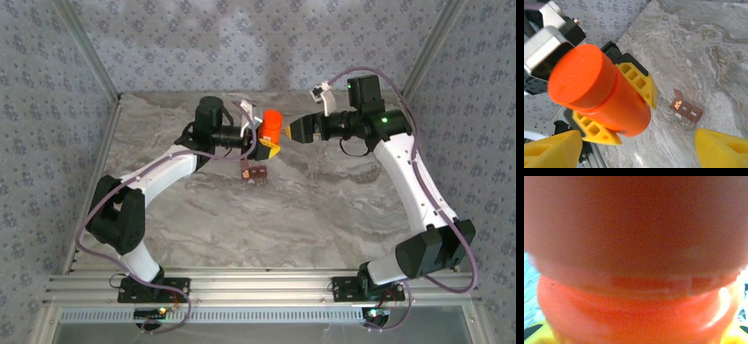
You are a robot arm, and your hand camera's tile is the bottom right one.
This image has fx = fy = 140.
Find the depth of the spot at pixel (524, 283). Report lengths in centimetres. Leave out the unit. 42.3
